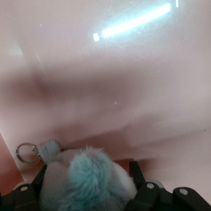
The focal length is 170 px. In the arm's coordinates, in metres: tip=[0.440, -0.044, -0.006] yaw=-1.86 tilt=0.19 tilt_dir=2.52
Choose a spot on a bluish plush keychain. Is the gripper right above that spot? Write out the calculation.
Bluish plush keychain: pixel (86, 178)
Spot straight below the gripper: (91, 168)
Error right in the picture ≈ 0.003 m
Error up in the picture ≈ 0.023 m, ignoring height (the point only appears below the landing spot because of the viewpoint)
Picture right, in the arm's axes = (cos(yaw), sin(yaw)) = (cos(-1.86), sin(-1.86)) = (-0.285, -0.958)
Picture up, in the arm's axes = (-sin(yaw), cos(yaw)) = (0.958, -0.285)
Move = error right × picture right + error up × picture up = 0.003 × (-0.285, -0.958) + 0.023 × (0.958, -0.285) = (0.021, -0.009) m
New position = tip + move = (0.440, -0.044) + (0.021, -0.009) = (0.461, -0.053) m
Length of the move = √(0.021² + (-0.009)²) = 0.023 m
Lined up (within 0.02 m)? 0.023 ≥ 0.02, so no
